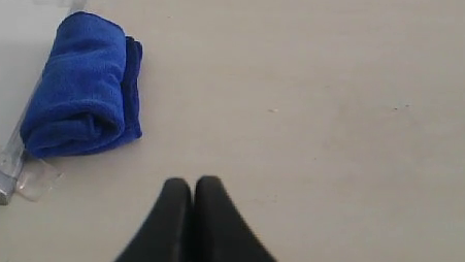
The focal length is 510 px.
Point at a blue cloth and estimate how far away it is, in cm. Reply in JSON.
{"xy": [82, 111], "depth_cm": 37.2}
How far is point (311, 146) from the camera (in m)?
0.40
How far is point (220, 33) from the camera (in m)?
0.53
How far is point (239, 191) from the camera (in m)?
0.36
